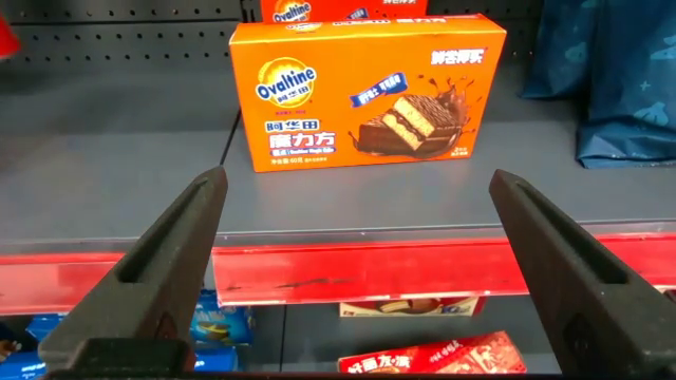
Centring the dark blue bag at [557, 79] horizontally in the photo means moving it to the left.
Left/right direction to push the orange box at [362, 90] to the dark blue bag at [557, 79]: right.
